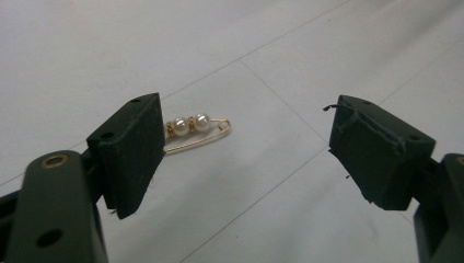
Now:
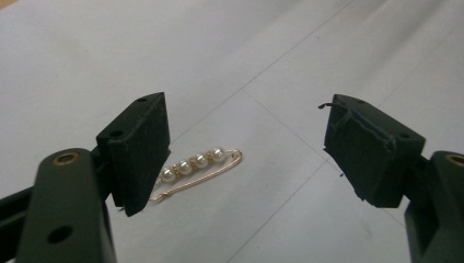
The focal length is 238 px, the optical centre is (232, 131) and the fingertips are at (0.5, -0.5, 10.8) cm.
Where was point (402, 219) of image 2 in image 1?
[411, 220]
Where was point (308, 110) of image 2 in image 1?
[311, 88]
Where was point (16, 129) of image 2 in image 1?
out of view
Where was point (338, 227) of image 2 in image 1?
[337, 222]
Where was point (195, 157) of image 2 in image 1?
[174, 121]
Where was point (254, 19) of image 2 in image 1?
out of view
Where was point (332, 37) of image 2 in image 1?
[343, 21]
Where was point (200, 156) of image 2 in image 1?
[180, 121]
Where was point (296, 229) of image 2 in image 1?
[285, 219]
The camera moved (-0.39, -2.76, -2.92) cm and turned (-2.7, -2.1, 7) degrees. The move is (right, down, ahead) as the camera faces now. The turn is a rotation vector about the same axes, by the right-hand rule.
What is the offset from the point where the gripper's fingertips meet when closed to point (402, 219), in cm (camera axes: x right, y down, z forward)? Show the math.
In image 1: (411, 220)
Lens distortion: small
Without the rotation = (411, 220) rotated by (2.7, 2.1, -7) degrees = (431, 187)
Shift in y = 187 - 219 = -32 px
Pixels from centre = 187 - 131 = 56 px
Depth = (focal length * move down - pixels from centre * move ahead) / shift = (238 * (-2.76) - 56 * (-2.92)) / (-32) = (-656.88 - (-163.52)) / (-32) = -493.36 / (-32) = 15.4 cm
Right of the camera = (x - centre x) * depth / focal length = (402 - 232) * 15.4 / 238 = 11.0 cm
Down from the camera = (y - centre y) * depth / focal length = (219 - 131) * 15.4 / 238 = 5.7 cm
From the fingertips = (right, down, depth) - fingertips = (11.0, 5.7, 15.4) - (0.5, -0.5, 10.8) = (10.5, 6.2, 4.6) cm
Would closing now pinch that exact spot? no
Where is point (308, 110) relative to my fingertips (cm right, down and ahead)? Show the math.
In image 1: (311, 88)
Lens distortion: small
Without the rotation = (311, 88) rotated by (2.7, 2.1, -7) degrees = (315, 66)
Shift in y = 66 - 110 = -44 px
Pixels from centre = 66 - 131 = -65 px
Depth = (focal length * move down - pixels from centre * move ahead) / shift = (238 * (-2.76) - (-65) * (-2.92)) / (-44) = (-656.88 - 189.8) / (-44) = -846.68 / (-44) = 19.2 cm
Right of the camera = (x - centre x) * depth / focal length = (308 - 232) * 19.2 / 238 = 6.1 cm
Down from the camera = (y - centre y) * depth / focal length = (110 - 131) * 19.2 / 238 = -1.7 cm
From the fingertips = (right, down, depth) - fingertips = (6.1, -1.7, 19.2) - (0.5, -0.5, 10.8) = (5.6, -1.2, 8.4) cm
Would closing now pinch that exact spot? no
